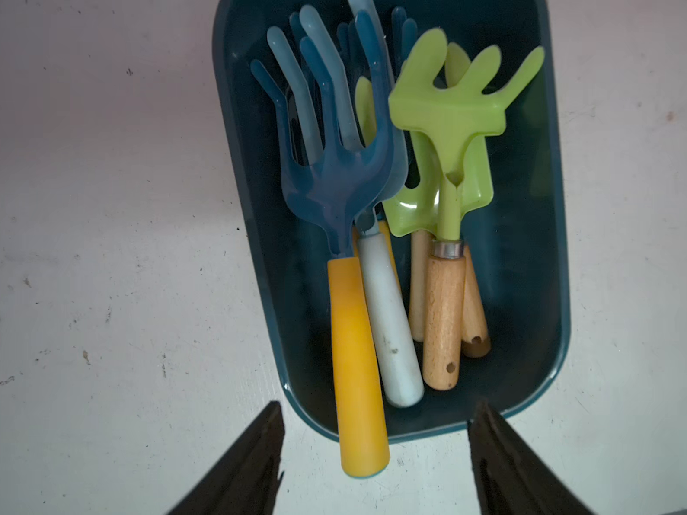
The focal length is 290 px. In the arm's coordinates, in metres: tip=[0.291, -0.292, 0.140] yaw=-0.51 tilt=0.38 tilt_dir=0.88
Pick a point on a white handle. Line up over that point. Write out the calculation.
White handle: pixel (391, 323)
Spot straight below the gripper: (368, 349)
Gap right in the image ≈ 0.015 m
Gap up in the image ≈ 0.006 m
Image right, in the arm's axes = (cos(yaw), sin(yaw)) = (cos(-0.51), sin(-0.51)) = (0.873, -0.488)
Image up, in the arm's axes = (-sin(yaw), cos(yaw)) = (0.488, 0.873)
Move = gap right × image right + gap up × image up = 0.015 × (0.873, -0.488) + 0.006 × (0.488, 0.873) = (0.016, -0.002) m
Target = tip + move = (0.291, -0.292) + (0.016, -0.002) = (0.307, -0.294) m
Length of the move = √(0.016² + (-0.002)²) = 0.016 m
Lined up before moving (within 0.02 m)? 0.016 < 0.02, so yes
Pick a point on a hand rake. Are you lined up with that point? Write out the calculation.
Hand rake: pixel (332, 189)
Spot straight below the gripper: (368, 349)
Gap right in the image ≈ -0.018 m
Gap up in the image ≈ 0.078 m
Image right, in the arm's axes = (cos(yaw), sin(yaw)) = (cos(-0.51), sin(-0.51)) = (0.873, -0.488)
Image up, in the arm's axes = (-sin(yaw), cos(yaw)) = (0.488, 0.873)
Move = gap right × image right + gap up × image up = -0.018 × (0.873, -0.488) + 0.078 × (0.488, 0.873) = (0.022, 0.077) m
Target = tip + move = (0.291, -0.292) + (0.022, 0.077) = (0.313, -0.215) m
Length of the move = √(0.022² + 0.077²) = 0.080 m
Lined up (within 0.02 m)? 0.080 ≥ 0.02, so no
